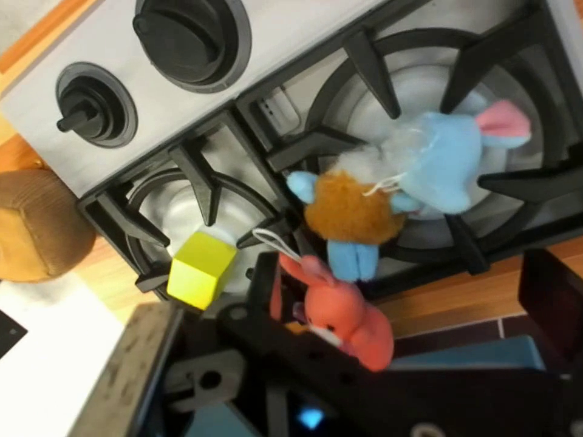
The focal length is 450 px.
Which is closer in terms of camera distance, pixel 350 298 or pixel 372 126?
pixel 372 126

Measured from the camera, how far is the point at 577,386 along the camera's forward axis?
0.243ft

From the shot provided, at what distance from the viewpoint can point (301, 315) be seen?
0.25 meters

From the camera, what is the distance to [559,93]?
17.3 centimetres

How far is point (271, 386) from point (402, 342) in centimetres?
22.0

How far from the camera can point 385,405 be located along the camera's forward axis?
0.07m

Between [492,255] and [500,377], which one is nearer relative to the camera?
[500,377]

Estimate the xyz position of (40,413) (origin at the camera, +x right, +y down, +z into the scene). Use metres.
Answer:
(-0.864, 0.678, 1.625)

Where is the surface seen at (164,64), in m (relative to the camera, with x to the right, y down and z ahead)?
(-0.059, -0.072, 0.214)

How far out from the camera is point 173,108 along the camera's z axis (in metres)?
0.24

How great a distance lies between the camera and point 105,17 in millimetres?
230

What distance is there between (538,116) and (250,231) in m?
0.16

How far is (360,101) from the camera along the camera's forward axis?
201mm

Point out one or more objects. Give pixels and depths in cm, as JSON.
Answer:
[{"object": "brown cube-like plush", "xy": [27, 225], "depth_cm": 27.6}, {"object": "coral bunny toy", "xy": [339, 306], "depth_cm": 22.7}, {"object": "black burner grate", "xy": [457, 237], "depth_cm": 20.6}, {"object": "yellow block", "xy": [202, 267], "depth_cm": 25.2}]

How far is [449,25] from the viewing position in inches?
7.07

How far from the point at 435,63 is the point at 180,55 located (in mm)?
114

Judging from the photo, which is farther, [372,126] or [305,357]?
[372,126]

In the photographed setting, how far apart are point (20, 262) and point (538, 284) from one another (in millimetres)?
289
